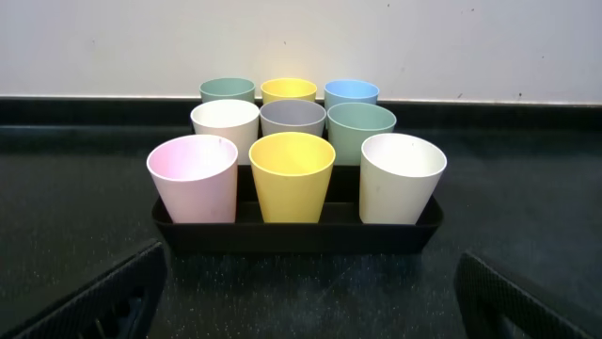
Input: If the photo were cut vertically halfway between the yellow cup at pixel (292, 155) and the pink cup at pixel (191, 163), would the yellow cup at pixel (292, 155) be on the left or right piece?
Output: right
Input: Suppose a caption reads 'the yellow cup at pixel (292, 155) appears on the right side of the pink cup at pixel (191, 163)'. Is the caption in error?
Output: no
